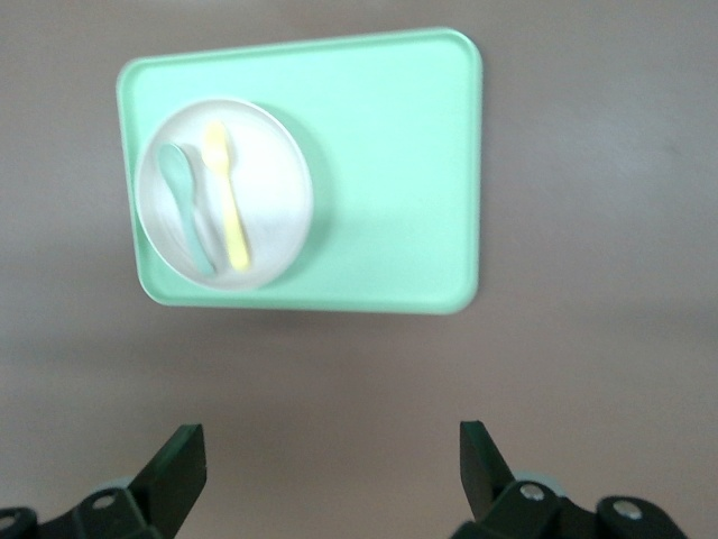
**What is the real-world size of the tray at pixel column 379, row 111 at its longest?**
About 375 millimetres.

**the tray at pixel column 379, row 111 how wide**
roughly 264 millimetres

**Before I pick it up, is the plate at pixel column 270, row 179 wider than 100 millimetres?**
Yes.

